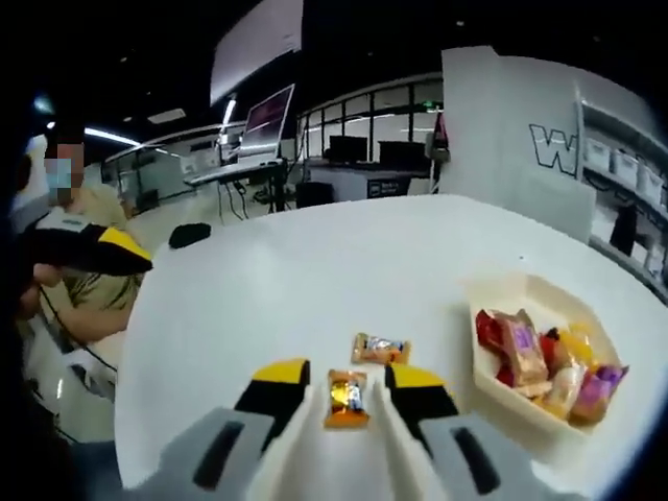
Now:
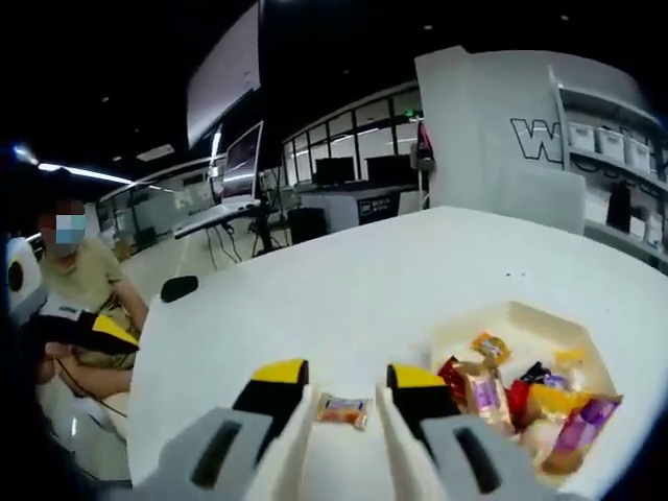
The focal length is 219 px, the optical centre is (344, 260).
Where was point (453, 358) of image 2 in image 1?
[483, 311]
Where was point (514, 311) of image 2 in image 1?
[530, 285]
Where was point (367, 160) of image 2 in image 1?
[381, 143]
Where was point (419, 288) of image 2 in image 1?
[441, 255]
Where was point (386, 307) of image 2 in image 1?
[412, 266]
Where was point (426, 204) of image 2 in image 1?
[435, 192]
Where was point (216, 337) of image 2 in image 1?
[233, 280]
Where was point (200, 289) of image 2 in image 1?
[211, 238]
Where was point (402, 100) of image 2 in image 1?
[423, 90]
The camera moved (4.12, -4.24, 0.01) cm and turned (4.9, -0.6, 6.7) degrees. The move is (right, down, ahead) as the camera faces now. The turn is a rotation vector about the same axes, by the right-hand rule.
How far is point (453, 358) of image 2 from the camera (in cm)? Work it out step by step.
Match in image 1: (483, 311)
Lens distortion: too large to triangulate
Estimated depth ≈ 16.9 cm
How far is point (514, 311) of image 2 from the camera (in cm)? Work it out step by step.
Match in image 1: (530, 285)
Lens distortion: too large to triangulate
Estimated depth ≈ 19.8 cm
